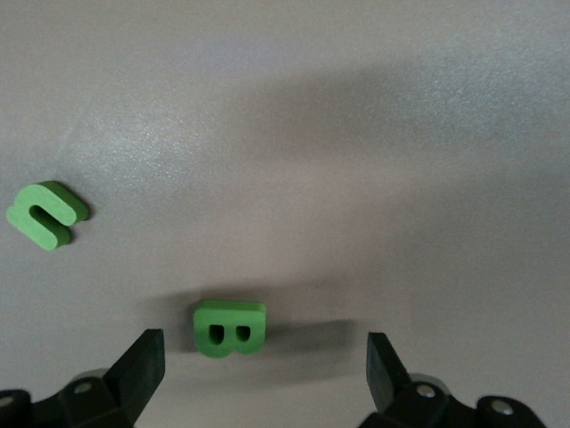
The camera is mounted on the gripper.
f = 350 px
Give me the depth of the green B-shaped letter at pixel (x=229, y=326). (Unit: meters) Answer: 0.147 m
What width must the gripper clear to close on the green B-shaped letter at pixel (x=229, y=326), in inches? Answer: 1.2 in
